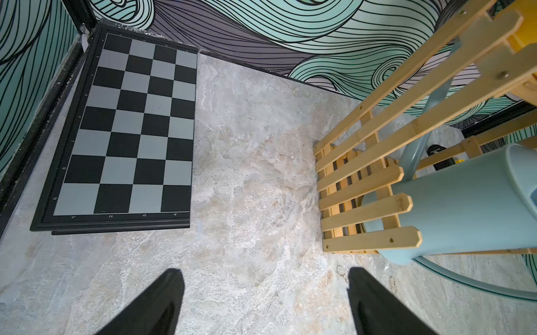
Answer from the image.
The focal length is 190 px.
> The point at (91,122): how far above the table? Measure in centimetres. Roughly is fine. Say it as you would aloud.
four centimetres
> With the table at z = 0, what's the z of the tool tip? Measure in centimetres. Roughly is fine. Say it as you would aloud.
twenty-one centimetres
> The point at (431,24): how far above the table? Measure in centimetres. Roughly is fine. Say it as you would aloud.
nineteen centimetres
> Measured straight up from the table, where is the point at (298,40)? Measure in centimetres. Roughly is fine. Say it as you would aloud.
seven centimetres
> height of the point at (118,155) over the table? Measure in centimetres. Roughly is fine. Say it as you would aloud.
four centimetres
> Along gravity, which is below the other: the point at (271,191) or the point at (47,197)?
the point at (271,191)
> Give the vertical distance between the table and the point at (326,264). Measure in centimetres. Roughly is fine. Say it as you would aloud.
zero centimetres
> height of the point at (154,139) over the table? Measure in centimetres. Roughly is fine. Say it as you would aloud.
four centimetres
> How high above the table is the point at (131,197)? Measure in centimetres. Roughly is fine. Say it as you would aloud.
four centimetres
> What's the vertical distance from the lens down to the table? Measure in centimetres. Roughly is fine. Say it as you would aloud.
thirty-one centimetres
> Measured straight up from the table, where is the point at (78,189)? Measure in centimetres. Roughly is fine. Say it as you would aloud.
four centimetres
